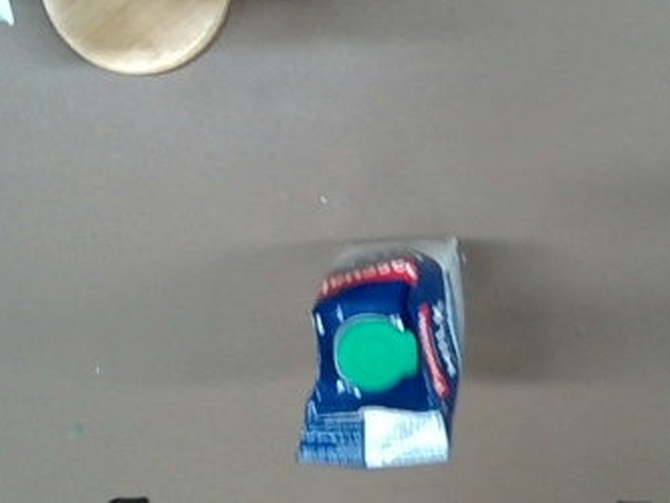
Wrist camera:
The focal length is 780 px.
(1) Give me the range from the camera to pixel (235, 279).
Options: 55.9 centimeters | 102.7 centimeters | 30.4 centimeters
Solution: 55.9 centimeters
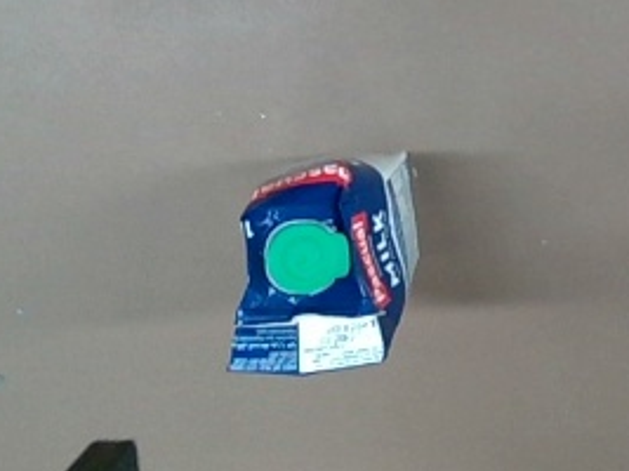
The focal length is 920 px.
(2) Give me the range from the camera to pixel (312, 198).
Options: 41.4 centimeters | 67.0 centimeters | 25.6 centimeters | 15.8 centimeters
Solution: 41.4 centimeters
